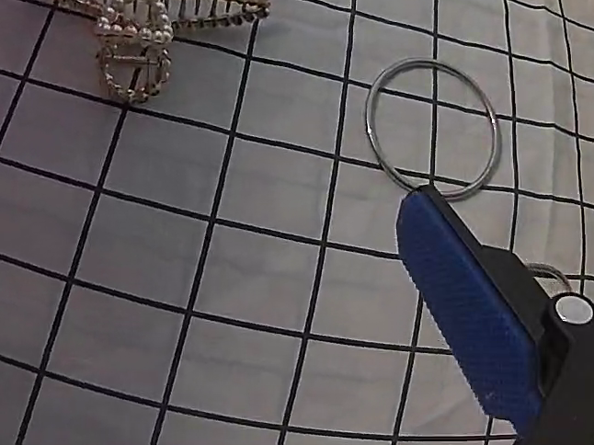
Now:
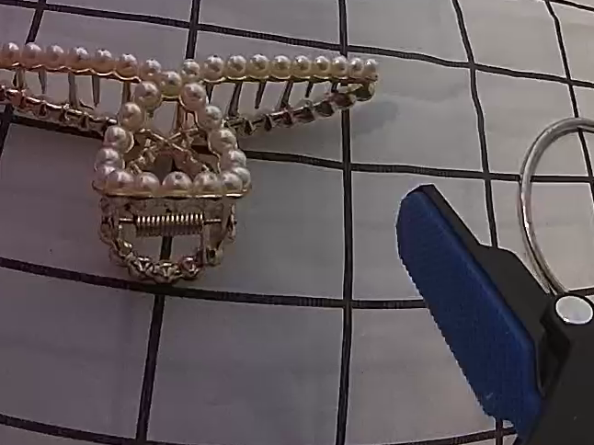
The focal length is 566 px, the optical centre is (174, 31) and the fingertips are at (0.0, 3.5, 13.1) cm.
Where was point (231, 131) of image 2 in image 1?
[172, 20]
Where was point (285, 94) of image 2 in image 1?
[213, 7]
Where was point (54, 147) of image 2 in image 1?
[78, 25]
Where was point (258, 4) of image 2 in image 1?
out of view
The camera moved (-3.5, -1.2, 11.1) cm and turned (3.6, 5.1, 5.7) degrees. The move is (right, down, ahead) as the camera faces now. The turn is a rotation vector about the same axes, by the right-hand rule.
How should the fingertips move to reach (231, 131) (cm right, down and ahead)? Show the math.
Same point in image 1: (172, 20)
Lens distortion: small
Corrected for the turn = (172, 20) rotated by (-3.6, -5.1, -5.7) degrees = (122, 58)
Parallax in x = 122 − 231 = -109 px
Pixels from centre = 122 − 174 = -52 px
Depth = (focal length × move right − pixels from centre × move ahead) ÷ parallax = (566 × (-3.5) − (-52) × 11.1) ÷ (-109) = (-1981 − (-577.2)) ÷ (-109) = -1403.8 ÷ (-109) = 12.9 cm
Right of the camera = (x − centre x) × depth ÷ focal length = (231 − 174) × 12.9 ÷ 566 = 1.3 cm
Down from the camera = (y − centre y) × depth ÷ focal length = (131 − 31) × 12.9 ÷ 566 = 2.3 cm
Offset = (right, down, depth) − fingertips = (1.3, 2.3, 12.9) − (0.0, 3.5, 13.1) = (1.3, -1.2, -0.2) cm
Is that point where the fingertips would close? maybe
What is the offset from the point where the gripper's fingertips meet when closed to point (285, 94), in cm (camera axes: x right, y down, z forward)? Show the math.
Same point in image 1: (213, 7)
Lens distortion: small
Corrected for the turn = (213, 7) rotated by (-3.6, -5.1, -5.7) degrees = (162, 41)
Parallax in x = 162 − 285 = -123 px
Pixels from centre = 162 − 174 = -12 px
Depth = (focal length × move right − pixels from centre × move ahead) ÷ parallax = (566 × (-3.5) − (-12) × 11.1) ÷ (-123) = (-1981 − (-133.2)) ÷ (-123) = -1847.8 ÷ (-123) = 15.0 cm
Right of the camera = (x − centre x) × depth ÷ focal length = (285 − 174) × 15.0 ÷ 566 = 2.9 cm
Down from the camera = (y − centre y) × depth ÷ focal length = (94 − 31) × 15.0 ÷ 566 = 1.7 cm
Offset = (right, down, depth) − fingertips = (2.9, 1.7, 15.0) − (0.0, 3.5, 13.1) = (2.9, -1.8, 1.9) cm
Is that point where the fingertips would close? no
